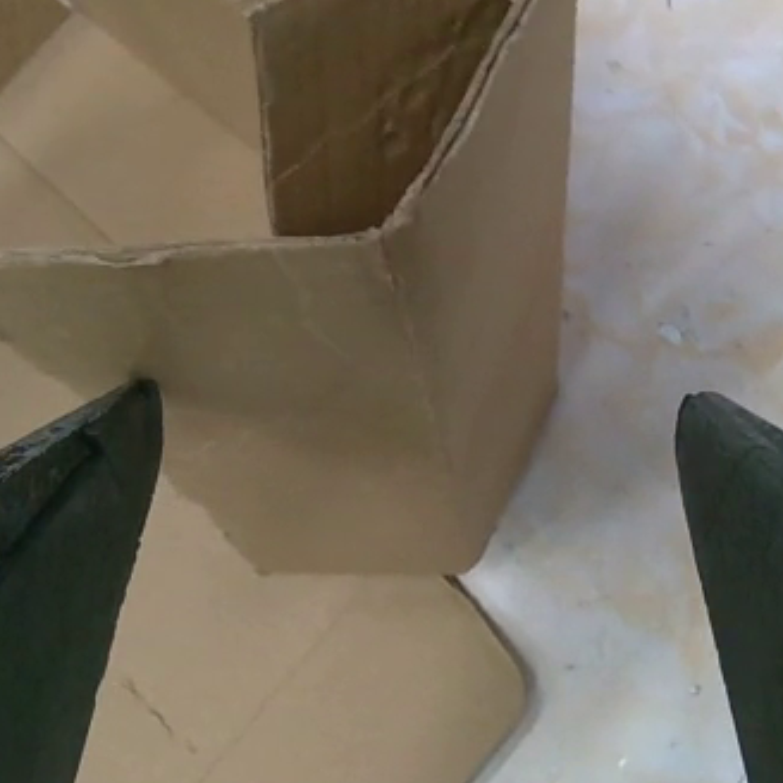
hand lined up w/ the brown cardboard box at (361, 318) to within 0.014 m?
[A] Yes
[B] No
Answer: B
